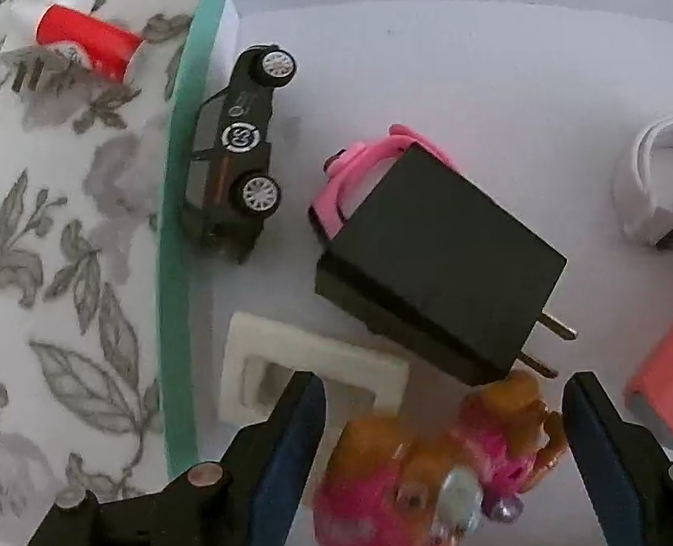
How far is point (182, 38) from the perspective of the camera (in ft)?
0.629

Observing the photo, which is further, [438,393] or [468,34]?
[468,34]

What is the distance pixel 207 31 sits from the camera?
0.531 feet

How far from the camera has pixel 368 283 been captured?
0.351ft

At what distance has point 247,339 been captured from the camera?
13.4 cm

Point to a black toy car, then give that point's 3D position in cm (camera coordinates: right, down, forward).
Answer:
(236, 148), at (-3.1, -3.6, 13.8)

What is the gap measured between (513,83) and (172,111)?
4.96 inches

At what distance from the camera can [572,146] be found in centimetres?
15.8

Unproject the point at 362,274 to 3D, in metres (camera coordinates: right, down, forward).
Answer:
(0.006, 0.000, 0.107)

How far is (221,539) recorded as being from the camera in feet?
0.226

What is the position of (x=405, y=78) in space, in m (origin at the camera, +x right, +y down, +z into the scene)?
(0.024, -0.074, 0.171)

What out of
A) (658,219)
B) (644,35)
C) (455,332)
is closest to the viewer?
(455,332)

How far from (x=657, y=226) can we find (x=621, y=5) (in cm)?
11.1

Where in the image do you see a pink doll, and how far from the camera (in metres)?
[435, 491], 0.097 metres

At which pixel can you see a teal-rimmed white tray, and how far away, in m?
[173, 222], 0.148 m

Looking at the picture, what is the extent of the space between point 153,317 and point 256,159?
0.247 feet

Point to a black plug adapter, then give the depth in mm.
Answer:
[443,265], 109 mm

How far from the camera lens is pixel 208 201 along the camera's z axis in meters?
0.134

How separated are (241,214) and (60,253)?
0.105 meters

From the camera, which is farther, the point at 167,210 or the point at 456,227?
the point at 167,210

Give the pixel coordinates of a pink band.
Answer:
(357, 171)

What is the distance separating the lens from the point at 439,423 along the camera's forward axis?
0.149m
